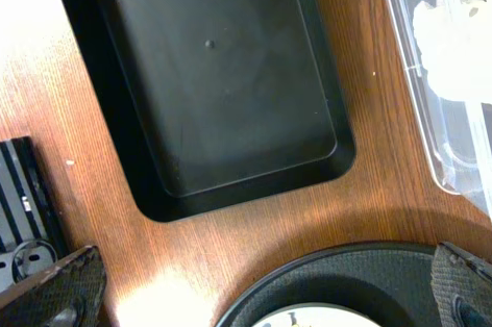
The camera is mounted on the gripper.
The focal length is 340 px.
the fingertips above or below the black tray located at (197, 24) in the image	below
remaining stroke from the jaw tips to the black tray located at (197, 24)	24.0 cm
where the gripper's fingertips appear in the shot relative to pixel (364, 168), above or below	below
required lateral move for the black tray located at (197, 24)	left
